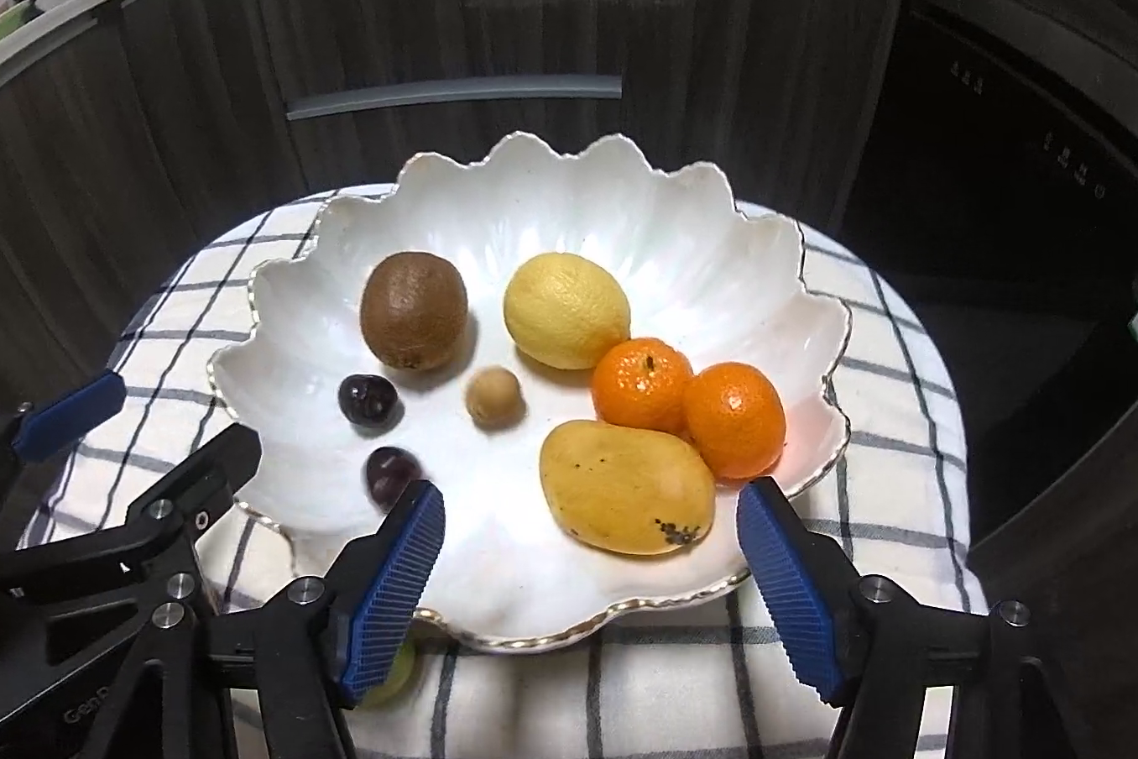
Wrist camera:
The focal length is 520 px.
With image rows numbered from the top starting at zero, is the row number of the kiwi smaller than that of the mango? Yes.
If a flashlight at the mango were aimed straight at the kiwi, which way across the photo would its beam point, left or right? Left.
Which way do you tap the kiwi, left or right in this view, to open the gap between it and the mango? Left.
